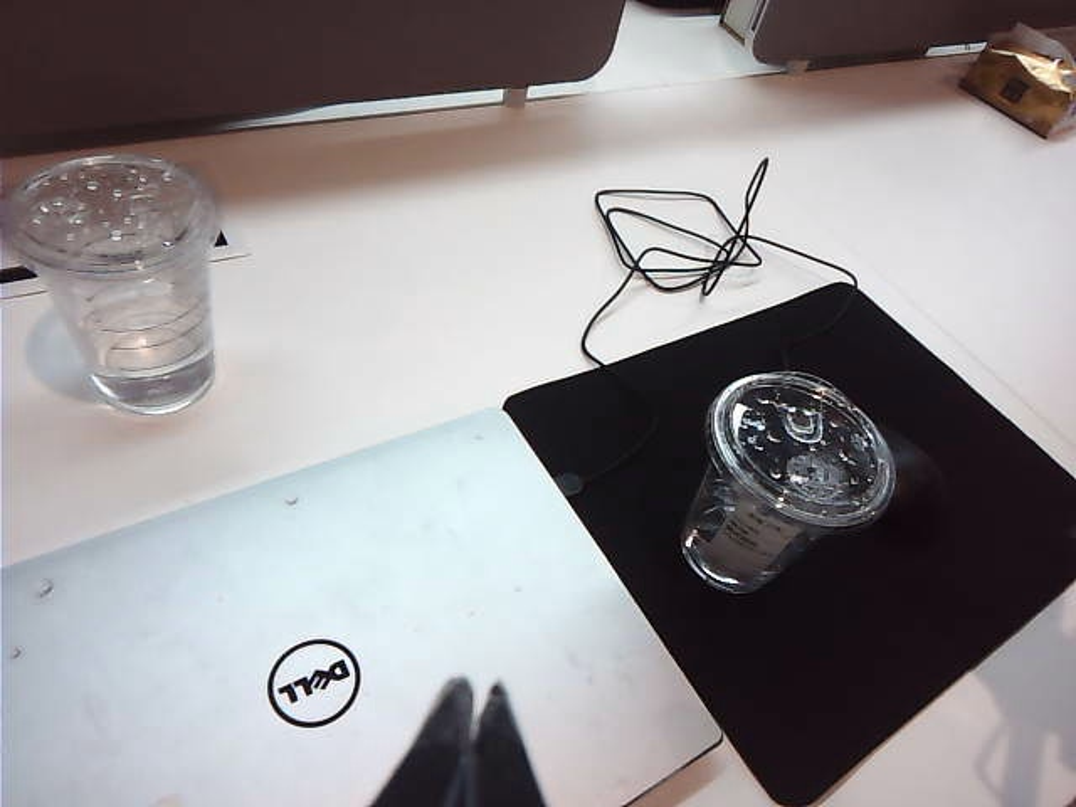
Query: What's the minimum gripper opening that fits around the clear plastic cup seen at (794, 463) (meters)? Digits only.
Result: 0.111
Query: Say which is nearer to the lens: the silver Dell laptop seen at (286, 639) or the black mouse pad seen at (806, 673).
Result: silver Dell laptop
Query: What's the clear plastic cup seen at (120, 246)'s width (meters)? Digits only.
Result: 0.089
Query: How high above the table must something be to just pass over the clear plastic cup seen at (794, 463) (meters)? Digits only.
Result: 0.119
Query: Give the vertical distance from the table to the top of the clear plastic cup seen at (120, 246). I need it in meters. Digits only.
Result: 0.125
